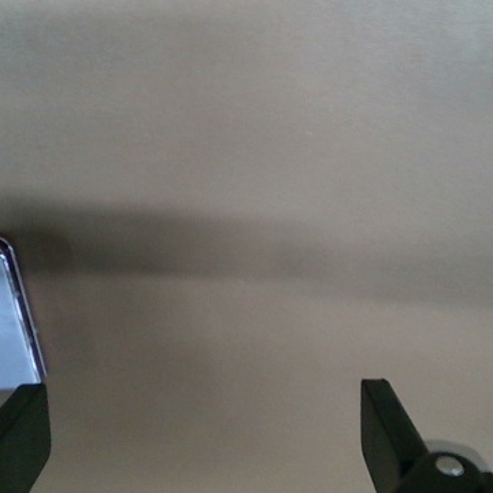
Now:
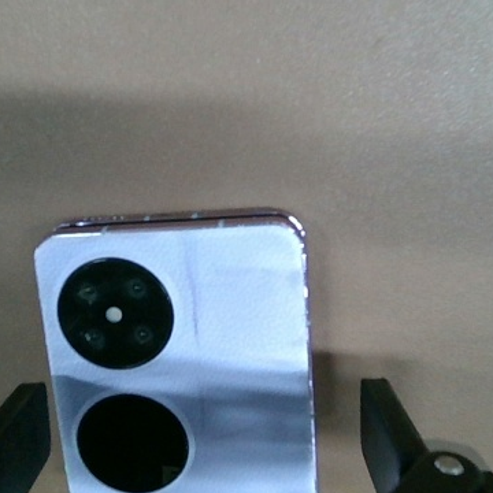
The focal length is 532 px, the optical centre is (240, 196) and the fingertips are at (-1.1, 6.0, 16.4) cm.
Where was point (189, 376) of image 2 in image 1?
out of view
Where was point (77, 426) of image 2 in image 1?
out of view
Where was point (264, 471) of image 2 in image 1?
[7, 371]
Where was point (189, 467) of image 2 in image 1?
out of view
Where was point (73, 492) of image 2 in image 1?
out of view
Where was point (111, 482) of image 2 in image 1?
out of view
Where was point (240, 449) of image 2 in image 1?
out of view
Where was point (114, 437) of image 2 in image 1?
out of view
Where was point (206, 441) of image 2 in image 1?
out of view
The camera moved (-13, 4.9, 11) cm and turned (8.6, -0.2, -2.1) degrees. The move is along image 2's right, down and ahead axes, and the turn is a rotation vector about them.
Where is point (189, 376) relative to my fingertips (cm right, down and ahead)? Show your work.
Same point in image 1: out of view, so can't triangulate
Estimated depth ≈ 14.1 cm
Right of the camera = (x − centre x) × depth ÷ focal length = (189 − 240) × 14.1 ÷ 532 = -1.4 cm
Down from the camera = (y − centre y) × depth ÷ focal length = (376 − 196) × 14.1 ÷ 532 = 4.8 cm
From the fingertips = (right, down, depth) − fingertips = (-1.4, 4.8, 14.1) − (-1.1, 6.0, 16.4) = (-0.3, -1.2, -2.3) cm
Between the fingers? maybe
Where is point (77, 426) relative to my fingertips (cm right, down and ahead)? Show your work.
Same point in image 1: out of view, so can't triangulate
Estimated depth ≈ 14.5 cm
Right of the camera = (x − centre x) × depth ÷ focal length = (77 − 240) × 14.5 ÷ 532 = -4.4 cm
Down from the camera = (y − centre y) × depth ÷ focal length = (426 − 196) × 14.5 ÷ 532 = 6.3 cm
From the fingertips = (right, down, depth) − fingertips = (-4.4, 6.3, 14.5) − (-1.1, 6.0, 16.4) = (-3.3, 0.3, -1.9) cm
Between the fingers? maybe
